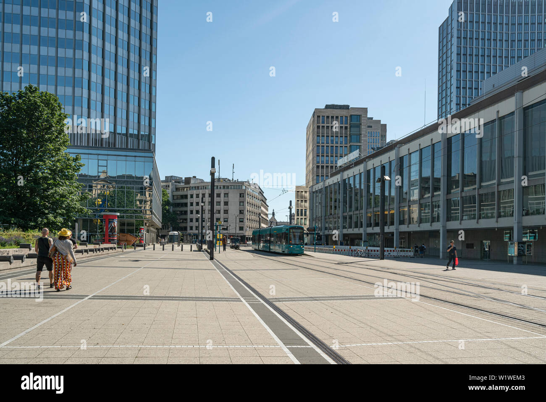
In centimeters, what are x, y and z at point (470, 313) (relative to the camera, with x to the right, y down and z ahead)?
(448, 256, 949)

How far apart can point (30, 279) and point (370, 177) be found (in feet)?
182

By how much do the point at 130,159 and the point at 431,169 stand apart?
137 ft

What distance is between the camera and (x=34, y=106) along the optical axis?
27766 mm

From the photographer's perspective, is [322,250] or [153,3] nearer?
[322,250]

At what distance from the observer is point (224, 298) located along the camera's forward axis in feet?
38.0

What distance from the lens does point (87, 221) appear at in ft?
198

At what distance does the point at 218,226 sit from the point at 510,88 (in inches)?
1533

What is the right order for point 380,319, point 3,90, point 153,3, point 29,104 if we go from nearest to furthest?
1. point 380,319
2. point 29,104
3. point 3,90
4. point 153,3

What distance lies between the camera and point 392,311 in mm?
9617

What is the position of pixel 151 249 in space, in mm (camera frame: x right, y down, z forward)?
(-15094, 6048, 52031)

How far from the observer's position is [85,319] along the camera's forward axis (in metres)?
7.95

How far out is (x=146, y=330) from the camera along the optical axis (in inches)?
281

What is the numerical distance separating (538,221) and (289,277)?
22775 mm

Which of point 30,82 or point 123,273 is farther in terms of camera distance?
point 30,82

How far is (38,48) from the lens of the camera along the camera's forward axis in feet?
204

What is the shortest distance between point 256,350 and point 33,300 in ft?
22.6

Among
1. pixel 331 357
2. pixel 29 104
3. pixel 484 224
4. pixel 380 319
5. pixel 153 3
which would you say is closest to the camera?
pixel 331 357

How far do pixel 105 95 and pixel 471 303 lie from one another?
68.1 meters

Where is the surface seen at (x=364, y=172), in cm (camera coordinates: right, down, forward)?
(1443, -444, 6619)

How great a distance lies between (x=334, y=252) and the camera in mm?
53844

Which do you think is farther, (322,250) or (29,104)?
(322,250)

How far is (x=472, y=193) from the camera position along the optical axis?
38938 mm
